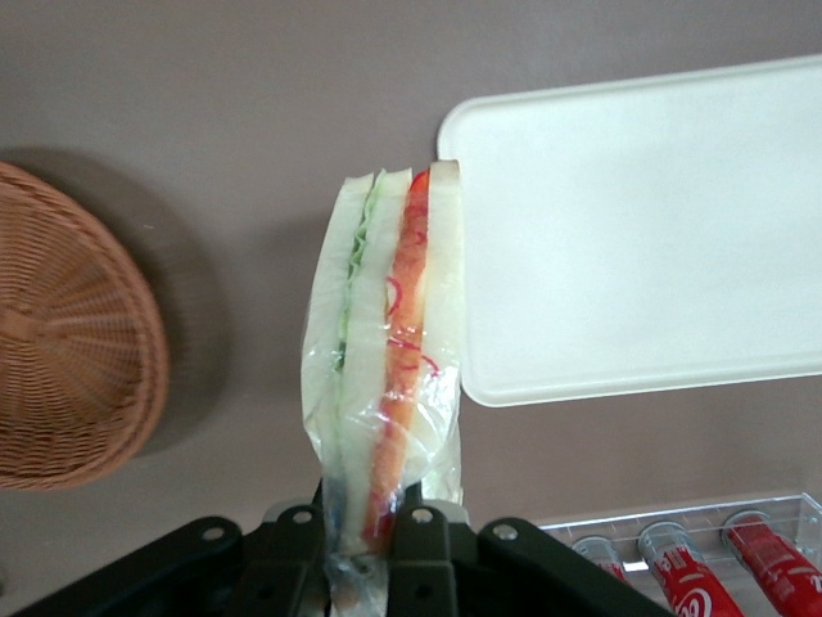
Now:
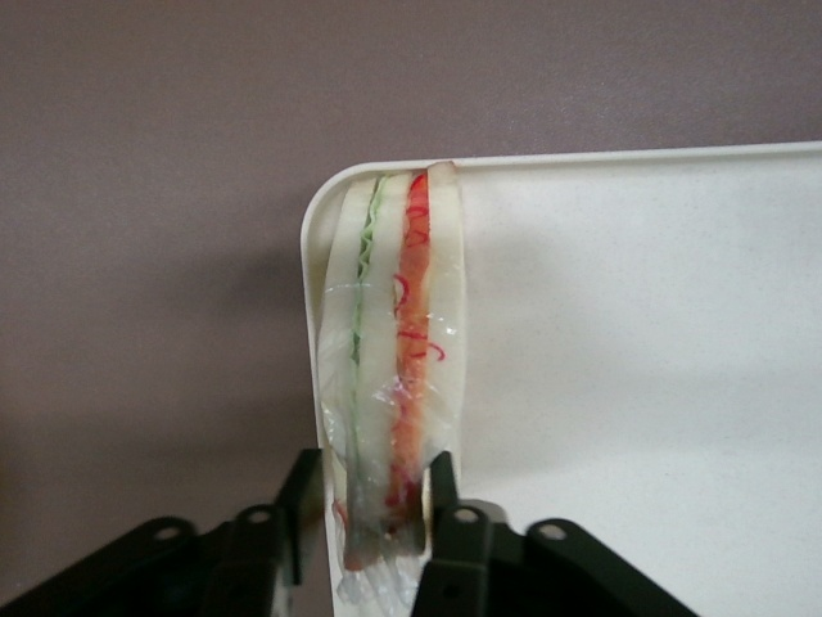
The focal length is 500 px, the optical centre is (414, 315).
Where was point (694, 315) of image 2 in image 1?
[649, 169]
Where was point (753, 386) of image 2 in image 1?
[680, 205]
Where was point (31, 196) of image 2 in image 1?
[258, 134]
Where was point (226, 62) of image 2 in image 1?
[384, 43]
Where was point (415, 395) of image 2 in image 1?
moved
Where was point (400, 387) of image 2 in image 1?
moved
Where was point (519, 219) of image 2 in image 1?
[555, 123]
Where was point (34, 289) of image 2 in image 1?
[259, 195]
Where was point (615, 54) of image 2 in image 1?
[603, 28]
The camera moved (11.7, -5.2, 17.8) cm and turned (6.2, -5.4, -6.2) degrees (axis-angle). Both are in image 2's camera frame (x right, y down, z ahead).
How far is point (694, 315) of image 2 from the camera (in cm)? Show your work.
In image 1: (649, 169)
Lens distortion: small
Corrected for the turn = (649, 169) rotated by (-6.2, 5.4, 6.2) degrees = (715, 249)
Disparity in y = 249 - 315 = -66 px
Pixels from centre = 249 - 315 = -66 px
Depth = (focal length * move down - pixels from centre * move ahead) / disparity = (500 * (-5.2) - (-66) * 17.8) / (-66) = (-2600 - (-1174.8)) / (-66) = -1425.2 / (-66) = 21.6 cm
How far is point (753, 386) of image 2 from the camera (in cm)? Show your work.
In image 1: (680, 205)
Lens distortion: small
Corrected for the turn = (680, 205) rotated by (-6.2, 5.4, 6.2) degrees = (747, 289)
Disparity in y = 289 - 386 = -97 px
Pixels from centre = 289 - 315 = -26 px
Depth = (focal length * move down - pixels from centre * move ahead) / disparity = (500 * (-5.2) - (-26) * 17.8) / (-97) = (-2600 - (-462.8)) / (-97) = -2137.2 / (-97) = 22.0 cm
